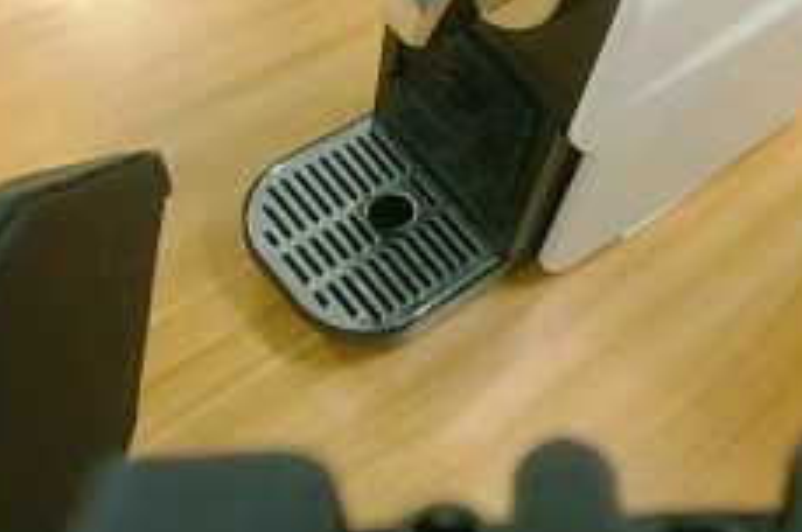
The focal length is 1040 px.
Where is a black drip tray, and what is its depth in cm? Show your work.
Location: (355, 232)
Opposite edges: (289, 159), (430, 314)
Size in the image = sqrt((430 - 289)^2 + (314 - 159)^2) = 210 px
True size ≈ 8.3 cm
Depth = focal length * true size / size in the image = 1040 * 8.3 / 210 = 41.1 cm
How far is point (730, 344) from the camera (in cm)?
43.7
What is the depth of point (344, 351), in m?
0.395
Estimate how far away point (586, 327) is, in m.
0.425
